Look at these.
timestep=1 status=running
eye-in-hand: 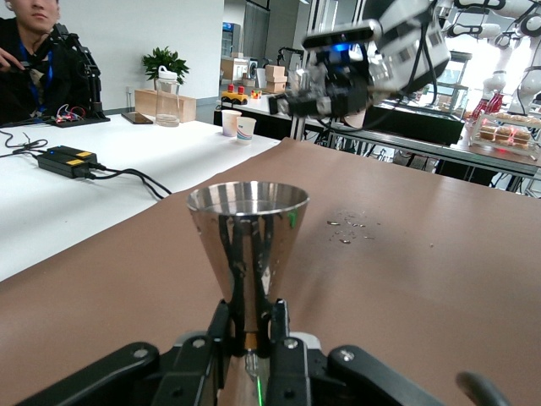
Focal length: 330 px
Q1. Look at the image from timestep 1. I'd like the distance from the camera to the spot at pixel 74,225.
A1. 54.4 centimeters.

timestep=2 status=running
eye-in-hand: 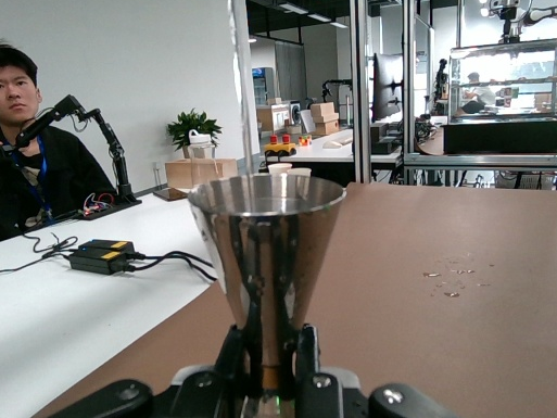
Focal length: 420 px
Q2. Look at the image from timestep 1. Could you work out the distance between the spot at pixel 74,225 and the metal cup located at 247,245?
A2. 53.8 centimeters.

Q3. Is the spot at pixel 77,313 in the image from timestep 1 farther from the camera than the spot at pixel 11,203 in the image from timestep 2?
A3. Nope.

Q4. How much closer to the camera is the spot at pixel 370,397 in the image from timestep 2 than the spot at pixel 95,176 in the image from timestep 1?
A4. 60.5 centimeters.

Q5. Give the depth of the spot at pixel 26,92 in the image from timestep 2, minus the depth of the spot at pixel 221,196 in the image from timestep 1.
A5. 110.7 centimeters.

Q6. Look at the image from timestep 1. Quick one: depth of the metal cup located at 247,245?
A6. 11.4 centimeters.

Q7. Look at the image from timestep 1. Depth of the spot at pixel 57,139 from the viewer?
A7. 93.8 centimeters.

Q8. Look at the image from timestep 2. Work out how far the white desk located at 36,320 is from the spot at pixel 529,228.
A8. 88.9 centimeters.

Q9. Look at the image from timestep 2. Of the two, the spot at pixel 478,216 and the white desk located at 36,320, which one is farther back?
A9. The spot at pixel 478,216.

